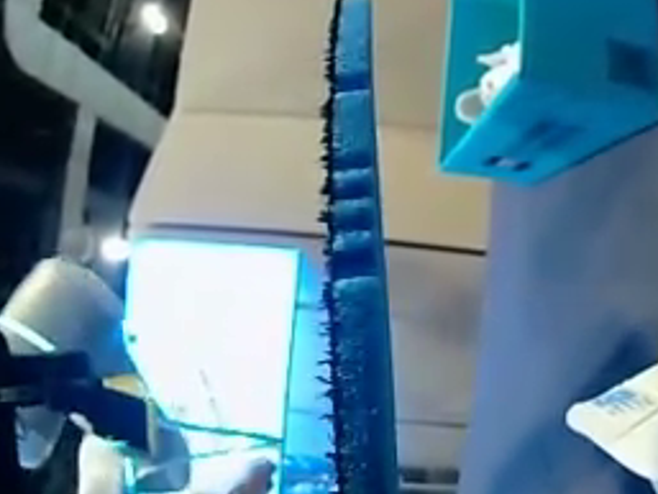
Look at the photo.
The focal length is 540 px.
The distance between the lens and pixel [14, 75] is 4297mm.
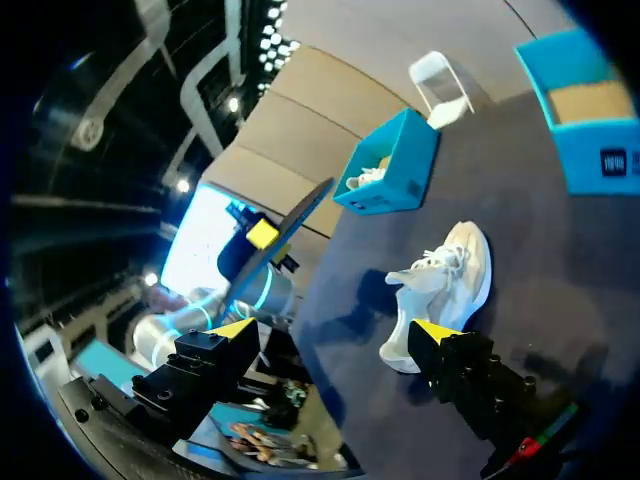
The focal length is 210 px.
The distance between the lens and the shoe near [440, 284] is 271mm.
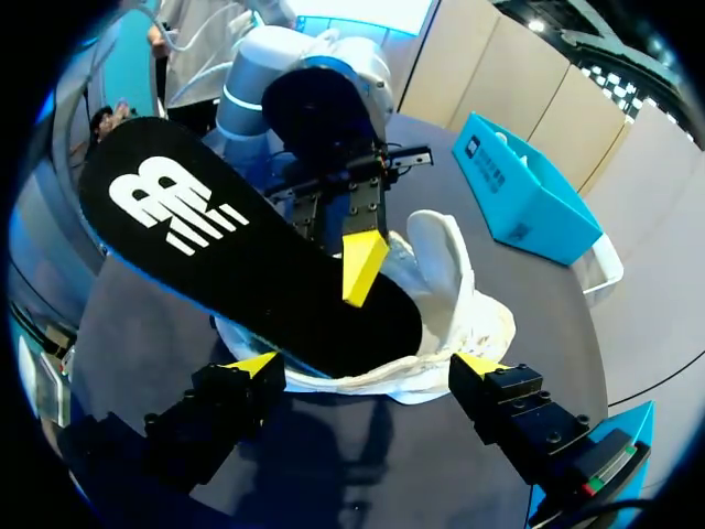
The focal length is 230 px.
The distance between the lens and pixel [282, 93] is 104mm.
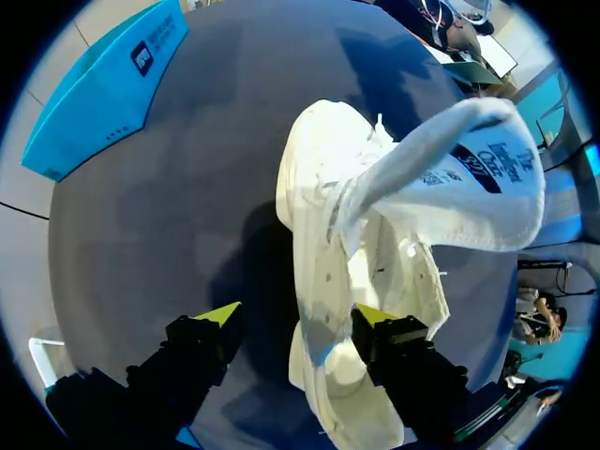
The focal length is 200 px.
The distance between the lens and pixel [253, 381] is 160mm.
